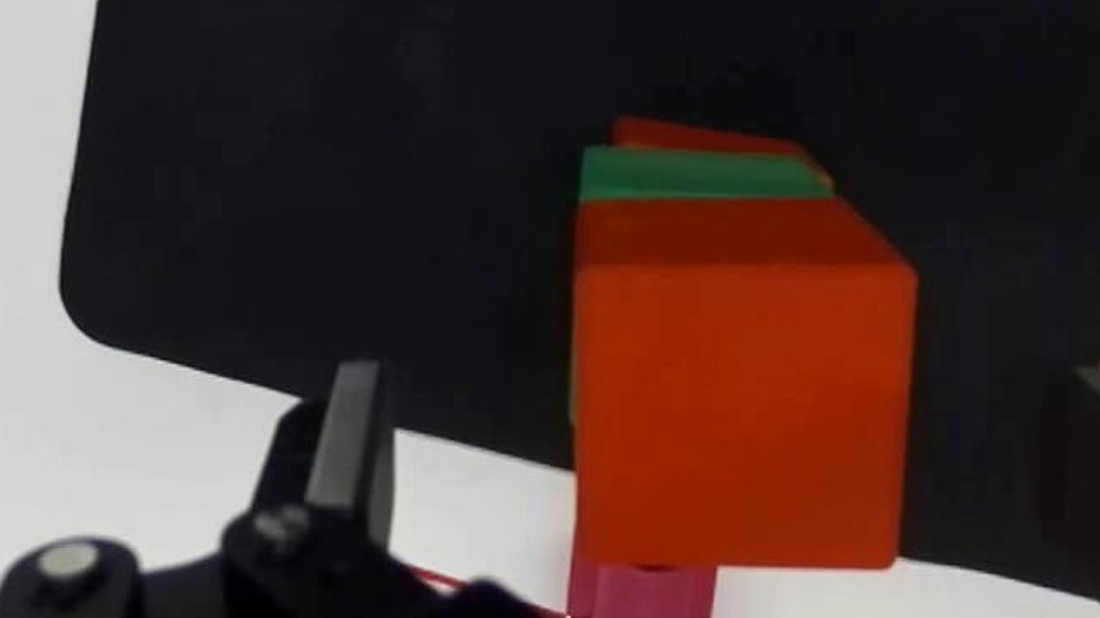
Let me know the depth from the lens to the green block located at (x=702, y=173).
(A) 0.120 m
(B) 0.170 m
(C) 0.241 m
C
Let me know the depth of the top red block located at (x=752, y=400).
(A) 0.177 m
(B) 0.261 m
A
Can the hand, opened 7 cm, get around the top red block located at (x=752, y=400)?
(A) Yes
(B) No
A
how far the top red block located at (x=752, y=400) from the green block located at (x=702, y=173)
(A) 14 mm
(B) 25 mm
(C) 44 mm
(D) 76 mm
D
